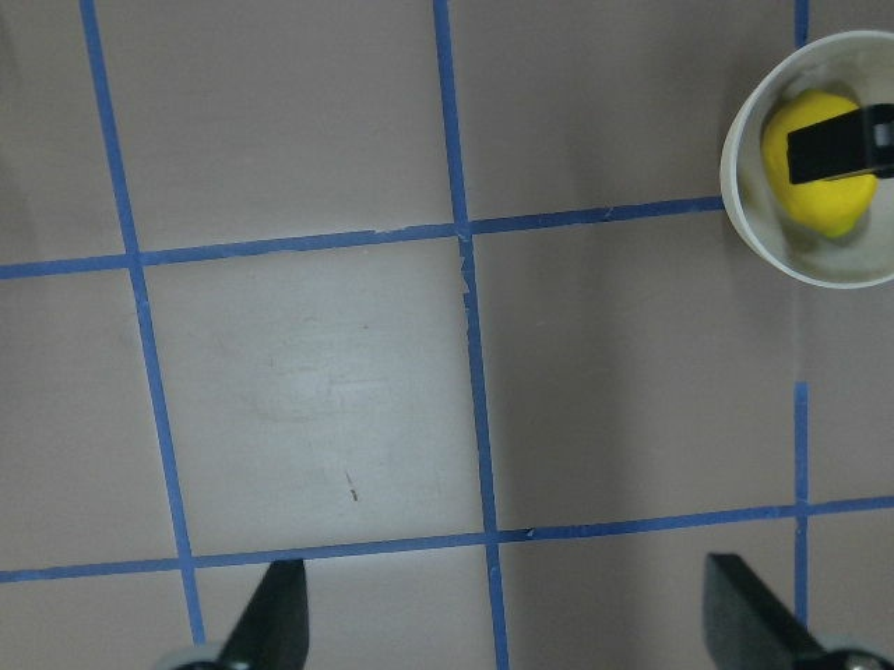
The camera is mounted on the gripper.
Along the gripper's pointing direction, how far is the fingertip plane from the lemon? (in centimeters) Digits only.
27.1
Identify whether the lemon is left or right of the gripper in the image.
right
